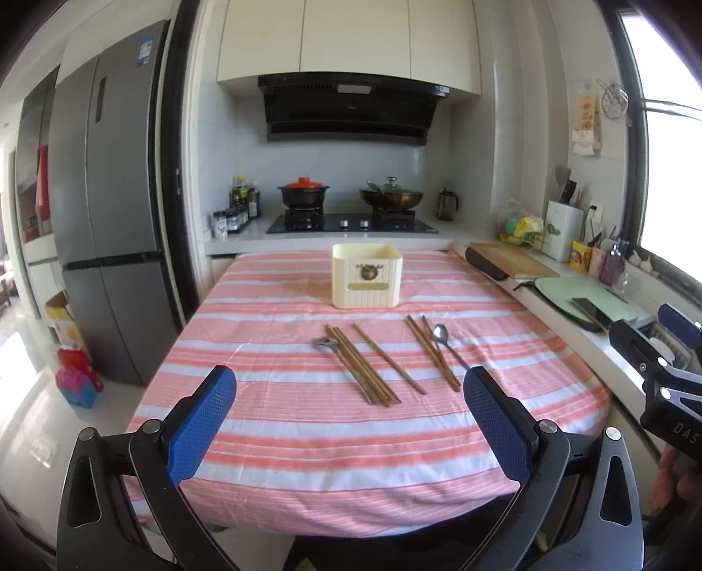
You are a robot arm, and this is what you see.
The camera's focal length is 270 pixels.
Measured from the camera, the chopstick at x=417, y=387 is 40.6 cm away.
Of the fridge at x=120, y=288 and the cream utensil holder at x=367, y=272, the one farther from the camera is the fridge.
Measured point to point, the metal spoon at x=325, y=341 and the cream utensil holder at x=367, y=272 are 18.3 cm apart.
